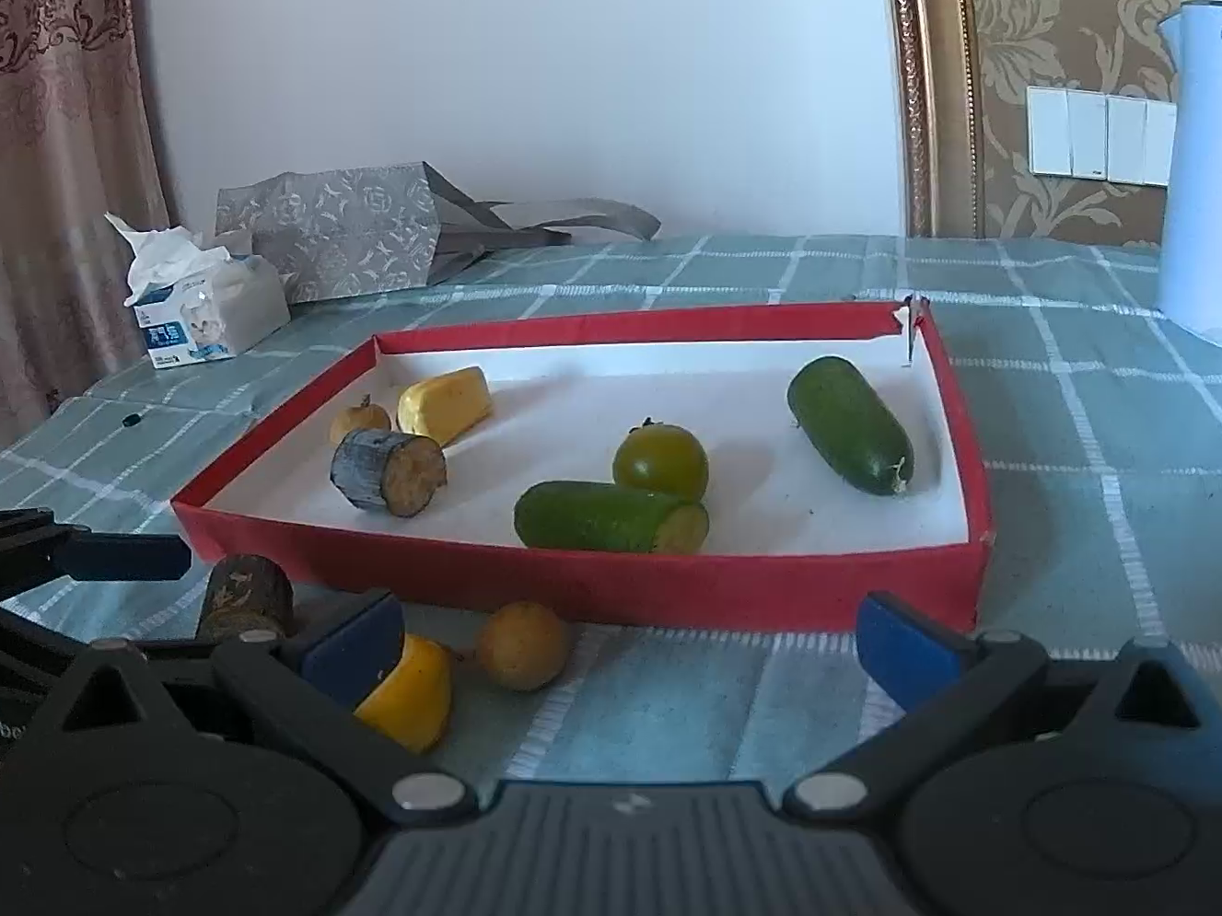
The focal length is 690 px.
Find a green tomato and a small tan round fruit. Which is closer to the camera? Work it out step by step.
Green tomato: pixel (659, 461), depth ≈ 24.5 cm
Small tan round fruit: pixel (520, 645), depth ≈ 18.4 cm
Comparison: 18.4 < 24.5
Closer: small tan round fruit
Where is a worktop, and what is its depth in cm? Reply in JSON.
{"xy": [1111, 434], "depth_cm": 26.0}
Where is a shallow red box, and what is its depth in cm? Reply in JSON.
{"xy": [742, 581], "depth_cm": 18.5}
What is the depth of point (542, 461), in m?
0.304
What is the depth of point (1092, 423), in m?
0.270
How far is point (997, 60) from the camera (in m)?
0.529
